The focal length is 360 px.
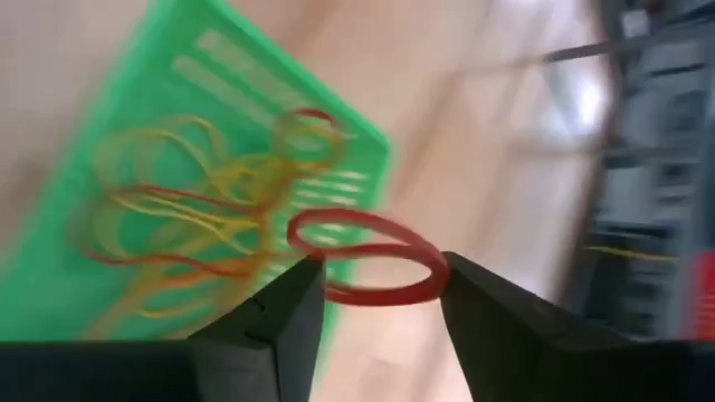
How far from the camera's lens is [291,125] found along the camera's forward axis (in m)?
0.17

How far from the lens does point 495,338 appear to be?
0.07 meters

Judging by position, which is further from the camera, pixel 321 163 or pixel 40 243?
pixel 321 163

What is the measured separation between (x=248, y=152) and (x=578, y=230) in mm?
561

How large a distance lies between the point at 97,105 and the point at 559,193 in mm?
521

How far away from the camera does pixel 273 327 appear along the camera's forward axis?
6.2 cm

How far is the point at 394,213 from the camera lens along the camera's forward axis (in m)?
0.27

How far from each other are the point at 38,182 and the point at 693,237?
0.40m

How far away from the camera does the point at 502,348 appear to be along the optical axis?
0.07m

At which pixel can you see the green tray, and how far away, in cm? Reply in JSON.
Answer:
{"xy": [178, 178], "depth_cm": 16.4}

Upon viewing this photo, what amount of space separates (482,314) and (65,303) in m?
0.15

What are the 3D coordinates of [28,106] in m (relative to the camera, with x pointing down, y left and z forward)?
(-0.036, 0.118, 0.131)

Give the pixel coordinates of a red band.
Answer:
(366, 257)

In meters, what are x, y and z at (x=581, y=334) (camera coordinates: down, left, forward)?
(0.022, -0.038, 0.061)

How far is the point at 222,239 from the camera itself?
0.573 feet

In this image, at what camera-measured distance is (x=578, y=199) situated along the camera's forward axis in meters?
0.55

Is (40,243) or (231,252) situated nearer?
(40,243)

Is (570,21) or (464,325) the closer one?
(464,325)

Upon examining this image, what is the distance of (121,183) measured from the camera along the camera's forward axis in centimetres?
14.8
